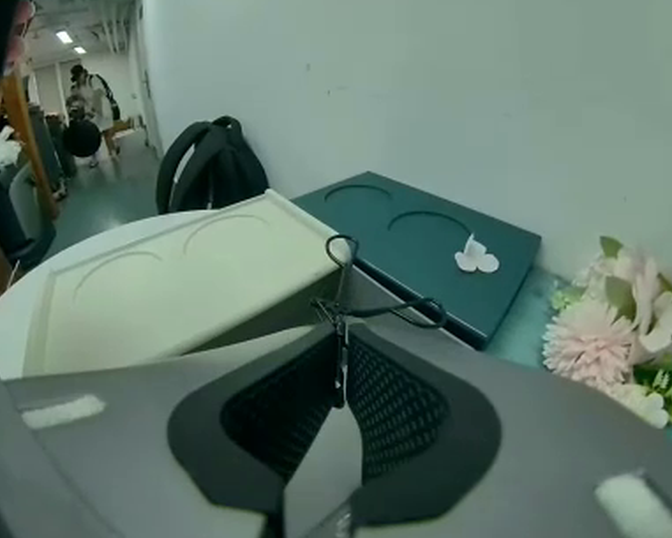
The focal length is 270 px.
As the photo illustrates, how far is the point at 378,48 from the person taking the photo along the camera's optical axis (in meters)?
0.243

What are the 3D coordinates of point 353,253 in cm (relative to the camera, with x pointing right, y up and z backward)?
(1.4, 1.3, -22.2)

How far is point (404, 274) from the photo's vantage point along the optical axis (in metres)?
0.203

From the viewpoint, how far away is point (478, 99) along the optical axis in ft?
0.654

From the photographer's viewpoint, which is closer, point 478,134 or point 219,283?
point 219,283

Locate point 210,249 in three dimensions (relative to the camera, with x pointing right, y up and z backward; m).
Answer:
(-0.109, 0.013, -0.223)

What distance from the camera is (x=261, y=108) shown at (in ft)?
1.644

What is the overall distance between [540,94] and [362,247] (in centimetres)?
20.8

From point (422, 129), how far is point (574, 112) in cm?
15.8

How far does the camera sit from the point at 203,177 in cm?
55.3

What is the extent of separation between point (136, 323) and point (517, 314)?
11.22 inches

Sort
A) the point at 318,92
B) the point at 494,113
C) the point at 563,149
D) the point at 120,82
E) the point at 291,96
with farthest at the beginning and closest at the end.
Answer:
the point at 120,82, the point at 291,96, the point at 318,92, the point at 494,113, the point at 563,149

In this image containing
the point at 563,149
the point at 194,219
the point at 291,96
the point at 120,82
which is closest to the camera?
the point at 563,149

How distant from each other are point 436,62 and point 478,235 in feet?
0.601

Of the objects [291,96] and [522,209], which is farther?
[291,96]

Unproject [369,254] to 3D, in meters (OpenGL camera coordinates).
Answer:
(0.028, 0.011, -0.222)

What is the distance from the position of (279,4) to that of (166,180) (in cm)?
53.3

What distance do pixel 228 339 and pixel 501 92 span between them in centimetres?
30.1

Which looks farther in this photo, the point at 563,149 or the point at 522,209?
the point at 522,209

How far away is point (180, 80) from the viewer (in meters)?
0.940

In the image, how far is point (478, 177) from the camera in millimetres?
244

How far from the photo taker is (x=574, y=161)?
167 mm

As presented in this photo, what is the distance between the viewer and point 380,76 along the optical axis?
26.3cm
